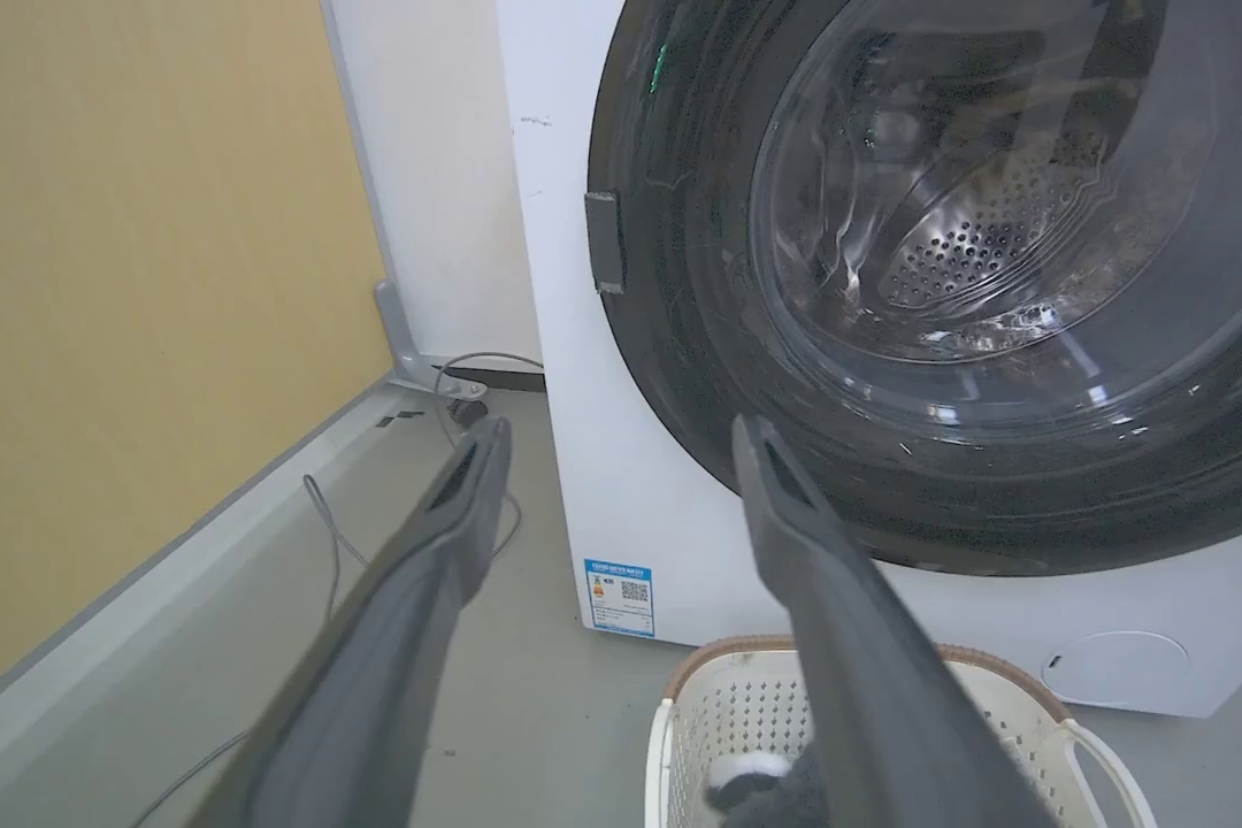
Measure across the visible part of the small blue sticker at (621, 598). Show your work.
Actual size ≈ 6.8 cm
Edges: (589, 598), (651, 598)
Size in pixels = 651 − 589 = 62 px
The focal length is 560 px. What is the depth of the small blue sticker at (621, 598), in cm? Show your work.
Depth = focal length × actual size ÷ size in pixels = 560 × 6.8 ÷ 62 = 61.4 cm
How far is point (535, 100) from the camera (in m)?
0.347
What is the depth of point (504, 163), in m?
0.927
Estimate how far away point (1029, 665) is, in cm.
50.2
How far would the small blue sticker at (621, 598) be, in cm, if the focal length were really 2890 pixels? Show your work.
Depth = focal length × actual size ÷ size in pixels = 2890 × 6.8 ÷ 62 = 317.0 cm
